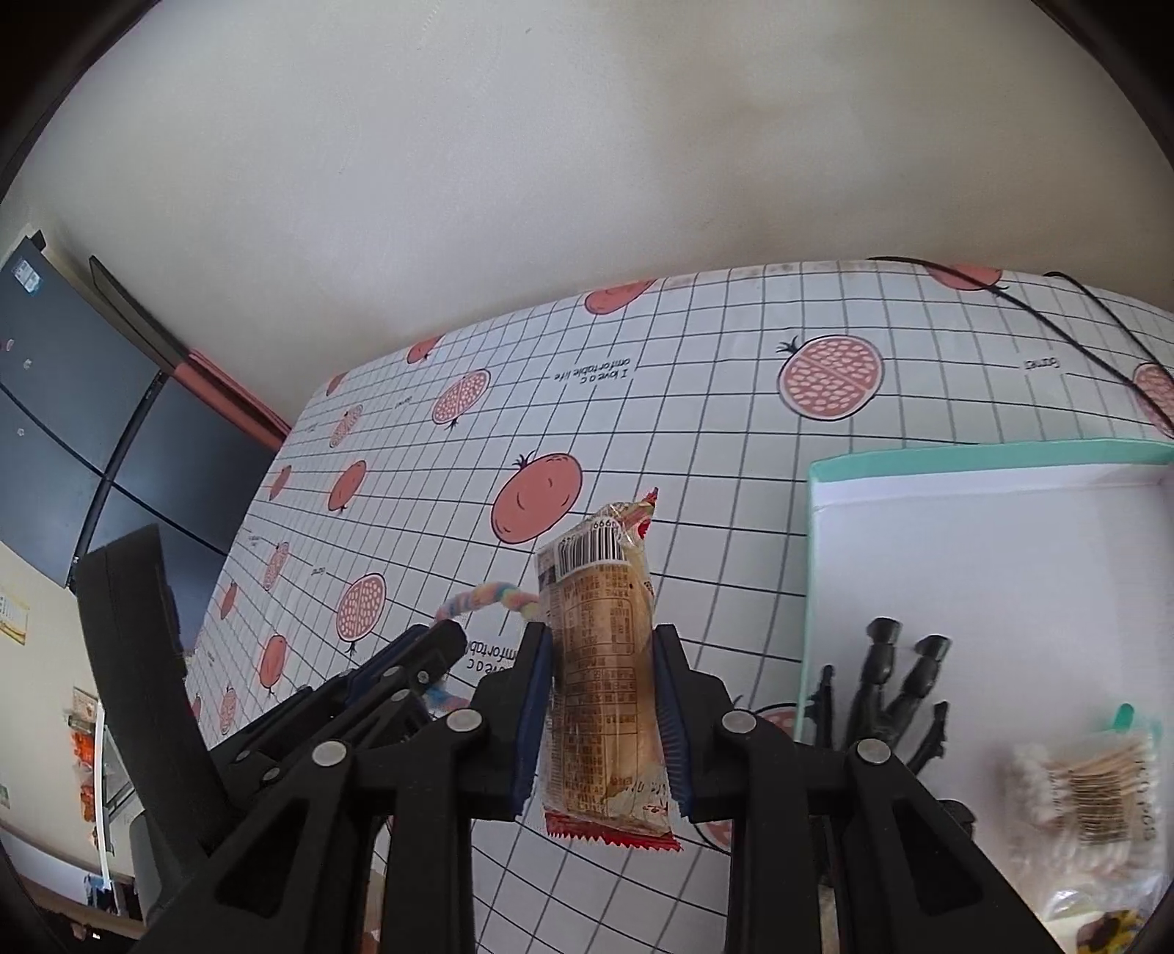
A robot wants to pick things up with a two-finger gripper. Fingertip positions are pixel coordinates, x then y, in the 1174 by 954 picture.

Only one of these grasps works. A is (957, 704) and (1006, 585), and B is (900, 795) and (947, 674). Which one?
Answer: B

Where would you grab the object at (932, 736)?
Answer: [[897, 719], [963, 753]]

